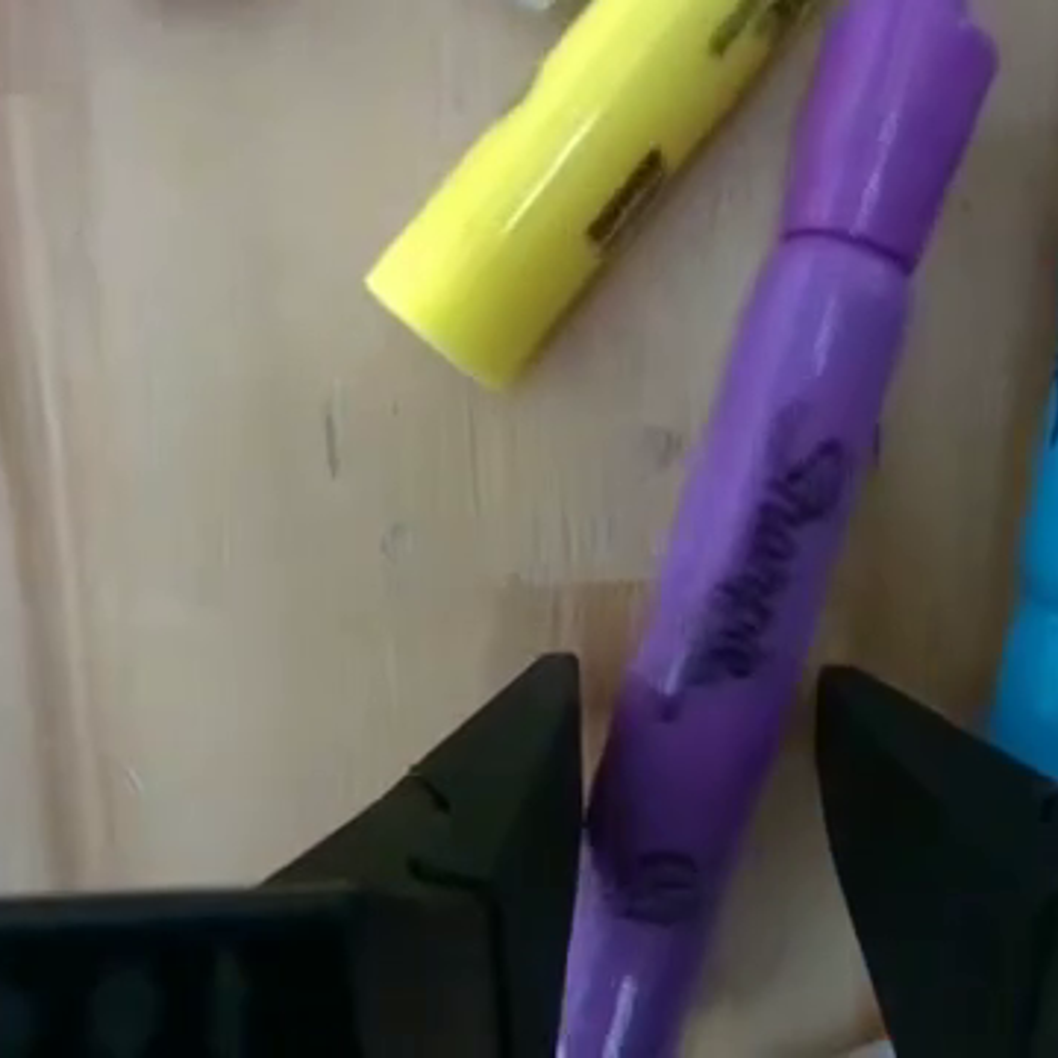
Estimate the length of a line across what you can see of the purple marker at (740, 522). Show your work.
Actual size ≈ 1.6 cm
Edges: (680, 503), (835, 552)
Apparent size = √((835 − 680)² + (552 − 503)²) = 163 px
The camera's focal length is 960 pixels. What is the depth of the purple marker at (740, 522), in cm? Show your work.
Distance from the camera = focal length × actual size / apparent size = 960 × 1.6 / 163 = 9.4 cm
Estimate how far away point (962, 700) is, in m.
0.109
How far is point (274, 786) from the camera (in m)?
0.116
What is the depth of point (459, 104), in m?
0.110
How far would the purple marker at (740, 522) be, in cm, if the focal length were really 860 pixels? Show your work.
Distance from the camera = focal length × actual size / apparent size = 860 × 1.6 / 163 = 8.4 cm
